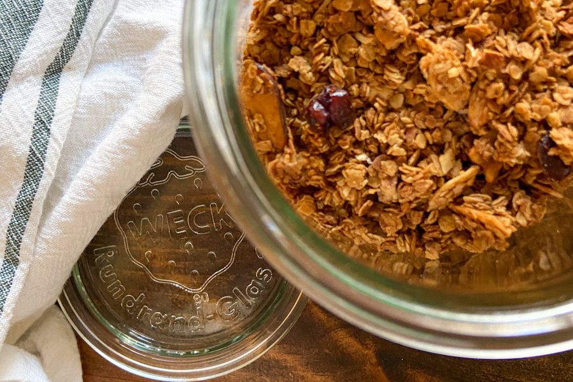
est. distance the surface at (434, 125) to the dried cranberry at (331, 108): 0.033 metres
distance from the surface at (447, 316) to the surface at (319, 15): 0.105 metres
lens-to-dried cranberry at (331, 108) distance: 0.256 metres
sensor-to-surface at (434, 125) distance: 0.261 metres
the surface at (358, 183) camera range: 0.262 metres
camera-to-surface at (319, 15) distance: 0.264 metres
